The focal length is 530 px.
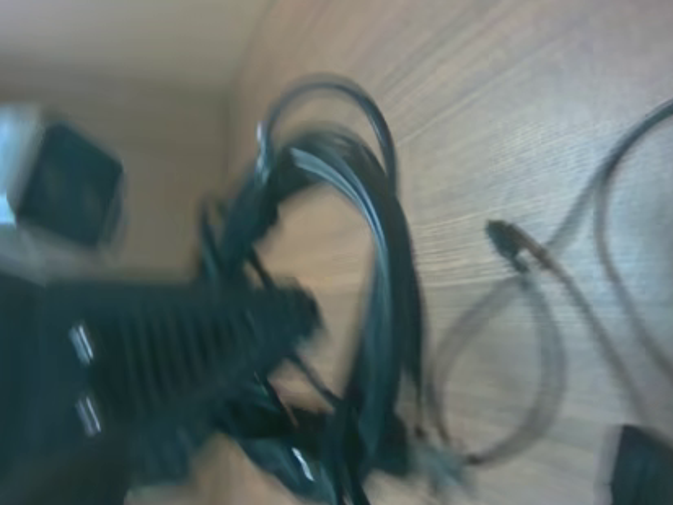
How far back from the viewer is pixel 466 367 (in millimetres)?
302

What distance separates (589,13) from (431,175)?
0.452ft

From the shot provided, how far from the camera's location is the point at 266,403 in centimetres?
15.7

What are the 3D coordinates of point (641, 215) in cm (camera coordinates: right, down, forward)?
(12.2, -1.5, 20.0)

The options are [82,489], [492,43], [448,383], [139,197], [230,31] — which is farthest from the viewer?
[139,197]

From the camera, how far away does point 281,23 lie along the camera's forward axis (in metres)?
0.660

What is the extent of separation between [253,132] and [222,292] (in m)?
0.647

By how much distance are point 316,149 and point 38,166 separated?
10.3cm

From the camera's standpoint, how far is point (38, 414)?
14.2 cm

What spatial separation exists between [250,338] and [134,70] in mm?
857

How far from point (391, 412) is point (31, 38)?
0.881 metres

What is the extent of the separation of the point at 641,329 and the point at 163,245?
819mm

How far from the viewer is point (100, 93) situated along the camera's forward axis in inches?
35.25

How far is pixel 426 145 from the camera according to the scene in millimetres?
349

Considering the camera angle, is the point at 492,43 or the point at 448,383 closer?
the point at 492,43

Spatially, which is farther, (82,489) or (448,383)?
(448,383)

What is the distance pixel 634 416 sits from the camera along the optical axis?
0.201 meters

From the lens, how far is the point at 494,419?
27.8 cm

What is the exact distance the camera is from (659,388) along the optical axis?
192 mm

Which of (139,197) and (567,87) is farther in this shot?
(139,197)

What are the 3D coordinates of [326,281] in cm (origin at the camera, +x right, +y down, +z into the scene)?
(-0.8, 2.7, 50.3)

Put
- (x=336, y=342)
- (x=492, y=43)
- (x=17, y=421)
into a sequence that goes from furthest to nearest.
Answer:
1. (x=336, y=342)
2. (x=492, y=43)
3. (x=17, y=421)

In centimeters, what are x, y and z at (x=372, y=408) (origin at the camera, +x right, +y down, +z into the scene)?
(0.9, 3.7, 12.4)
